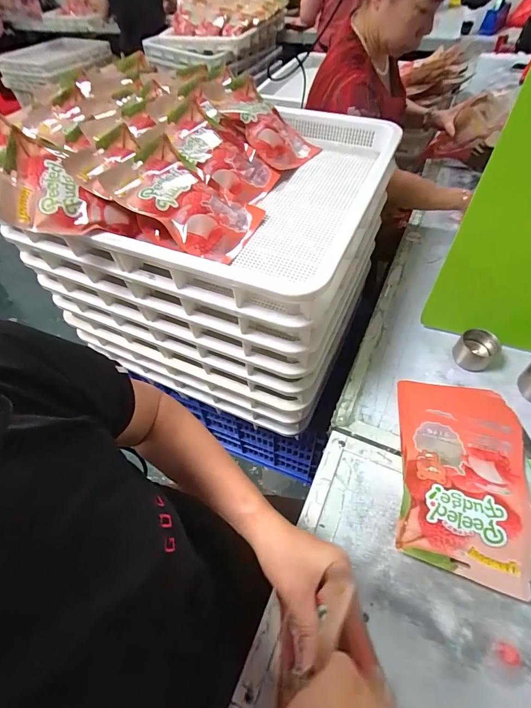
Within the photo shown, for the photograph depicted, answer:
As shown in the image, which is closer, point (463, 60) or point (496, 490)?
point (496, 490)

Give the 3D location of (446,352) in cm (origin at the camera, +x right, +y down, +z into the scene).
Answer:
(33.8, -0.3, 67.9)

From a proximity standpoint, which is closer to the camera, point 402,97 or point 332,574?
point 332,574

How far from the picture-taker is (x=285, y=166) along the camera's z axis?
2.120ft

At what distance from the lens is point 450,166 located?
1.05m

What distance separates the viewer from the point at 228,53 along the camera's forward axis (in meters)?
1.60

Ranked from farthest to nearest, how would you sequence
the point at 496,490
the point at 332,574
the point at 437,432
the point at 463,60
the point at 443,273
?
the point at 463,60, the point at 443,273, the point at 437,432, the point at 496,490, the point at 332,574

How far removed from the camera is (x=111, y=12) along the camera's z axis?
76.58 inches

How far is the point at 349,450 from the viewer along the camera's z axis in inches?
22.58

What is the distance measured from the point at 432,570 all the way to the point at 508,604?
0.294 ft

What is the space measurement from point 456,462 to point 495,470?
0.05m

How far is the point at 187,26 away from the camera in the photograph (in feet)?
5.22

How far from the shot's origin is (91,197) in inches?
19.79

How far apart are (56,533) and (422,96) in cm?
131.4

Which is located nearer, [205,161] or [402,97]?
[205,161]

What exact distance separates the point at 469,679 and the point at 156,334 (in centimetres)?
65.9

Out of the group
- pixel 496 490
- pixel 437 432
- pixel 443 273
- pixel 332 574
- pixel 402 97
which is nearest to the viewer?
pixel 332 574

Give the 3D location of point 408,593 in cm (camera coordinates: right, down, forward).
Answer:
(17.9, 30.0, 45.8)

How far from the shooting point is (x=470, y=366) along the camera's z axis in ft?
2.11

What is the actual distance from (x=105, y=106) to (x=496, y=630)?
3.256ft

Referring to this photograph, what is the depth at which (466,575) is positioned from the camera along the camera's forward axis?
0.45m

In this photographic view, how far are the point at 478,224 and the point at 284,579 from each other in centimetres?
54.5

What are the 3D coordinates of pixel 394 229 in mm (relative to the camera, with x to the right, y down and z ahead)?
(359, -348, 1003)
